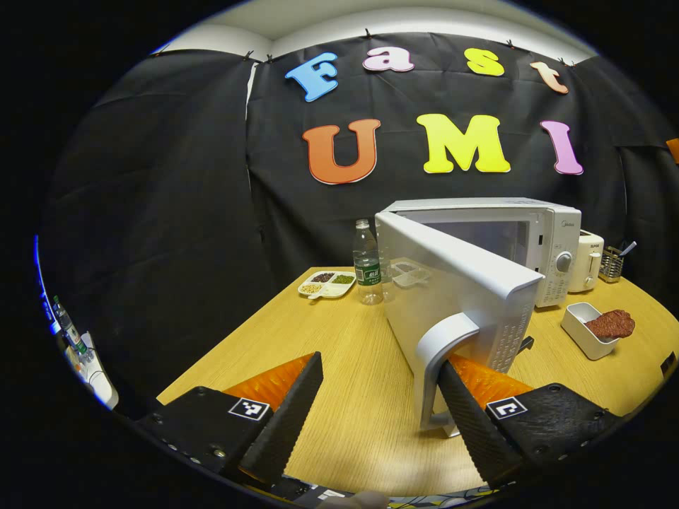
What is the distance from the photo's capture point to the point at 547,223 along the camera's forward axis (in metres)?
0.265

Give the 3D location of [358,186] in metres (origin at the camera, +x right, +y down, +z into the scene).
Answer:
(0.061, -0.281, 0.784)

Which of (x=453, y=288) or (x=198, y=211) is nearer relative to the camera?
(x=453, y=288)

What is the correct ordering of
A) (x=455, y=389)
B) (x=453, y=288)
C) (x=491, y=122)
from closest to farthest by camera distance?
(x=455, y=389) < (x=453, y=288) < (x=491, y=122)

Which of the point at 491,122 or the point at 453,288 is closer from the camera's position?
the point at 453,288

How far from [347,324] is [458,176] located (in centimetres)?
67.6

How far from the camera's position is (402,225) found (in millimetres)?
249

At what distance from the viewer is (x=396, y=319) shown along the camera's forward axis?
0.329m

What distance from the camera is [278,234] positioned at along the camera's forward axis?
0.900 metres

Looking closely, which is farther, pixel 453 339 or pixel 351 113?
pixel 351 113

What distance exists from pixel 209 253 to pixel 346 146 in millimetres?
679

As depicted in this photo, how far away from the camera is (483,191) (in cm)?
66.4

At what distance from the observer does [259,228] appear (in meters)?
0.877

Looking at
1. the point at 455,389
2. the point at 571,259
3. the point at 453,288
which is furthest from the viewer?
the point at 571,259

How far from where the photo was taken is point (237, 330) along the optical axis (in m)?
0.455

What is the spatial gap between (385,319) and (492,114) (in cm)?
92.6

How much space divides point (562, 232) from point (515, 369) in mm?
285

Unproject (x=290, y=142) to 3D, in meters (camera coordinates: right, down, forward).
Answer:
(-0.217, -0.504, 0.794)

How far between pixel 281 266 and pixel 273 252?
0.076 metres

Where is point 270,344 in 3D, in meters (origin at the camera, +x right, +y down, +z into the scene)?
(-0.143, 0.197, 0.400)

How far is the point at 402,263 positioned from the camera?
247 mm

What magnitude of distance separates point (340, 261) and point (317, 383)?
0.743m

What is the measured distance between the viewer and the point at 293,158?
807mm
